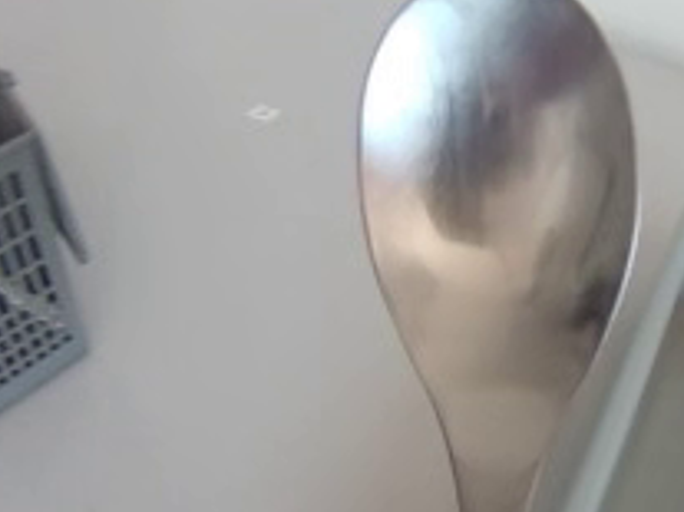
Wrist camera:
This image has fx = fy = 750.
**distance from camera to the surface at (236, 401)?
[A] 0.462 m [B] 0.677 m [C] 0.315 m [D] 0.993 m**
C

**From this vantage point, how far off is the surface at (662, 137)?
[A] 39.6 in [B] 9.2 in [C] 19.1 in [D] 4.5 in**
C

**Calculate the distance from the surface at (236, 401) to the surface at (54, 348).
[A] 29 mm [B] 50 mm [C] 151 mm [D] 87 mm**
D

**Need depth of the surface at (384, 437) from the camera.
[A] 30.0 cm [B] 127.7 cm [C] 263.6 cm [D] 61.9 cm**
A

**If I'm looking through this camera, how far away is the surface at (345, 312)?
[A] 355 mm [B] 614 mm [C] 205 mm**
A

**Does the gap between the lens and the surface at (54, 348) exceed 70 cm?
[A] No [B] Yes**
A

